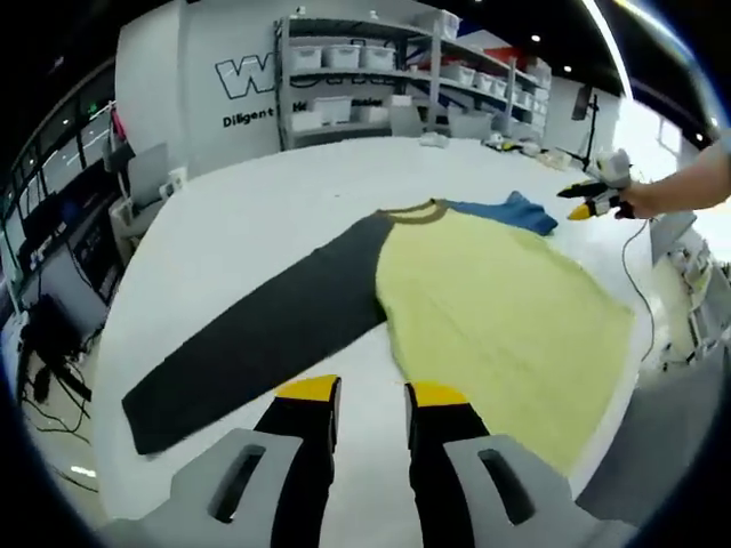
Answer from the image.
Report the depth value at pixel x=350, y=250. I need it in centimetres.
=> Roughly 32.6 cm.
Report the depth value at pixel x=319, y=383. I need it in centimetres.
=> Roughly 9.6 cm.
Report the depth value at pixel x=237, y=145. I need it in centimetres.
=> Roughly 194.6 cm.
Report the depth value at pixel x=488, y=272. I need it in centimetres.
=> Roughly 29.3 cm.
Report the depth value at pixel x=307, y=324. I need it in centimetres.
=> Roughly 23.4 cm.
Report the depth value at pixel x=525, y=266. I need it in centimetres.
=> Roughly 30.4 cm.
